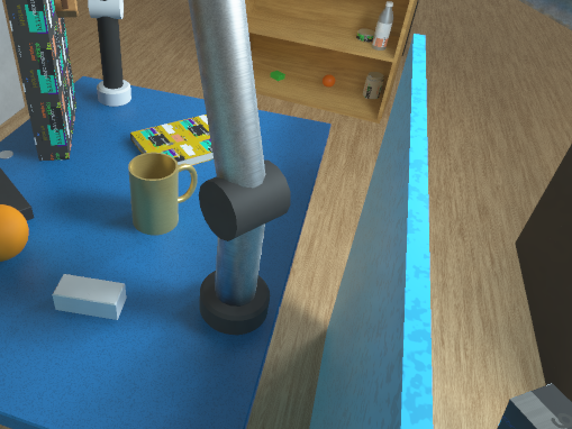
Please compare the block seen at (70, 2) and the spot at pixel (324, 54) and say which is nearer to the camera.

block seen at (70, 2)

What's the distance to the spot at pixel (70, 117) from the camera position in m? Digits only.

0.881

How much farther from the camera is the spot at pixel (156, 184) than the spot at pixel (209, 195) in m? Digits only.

0.158

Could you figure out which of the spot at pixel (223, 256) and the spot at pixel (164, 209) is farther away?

spot at pixel (164, 209)

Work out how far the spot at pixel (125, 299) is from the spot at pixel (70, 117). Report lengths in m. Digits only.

0.428

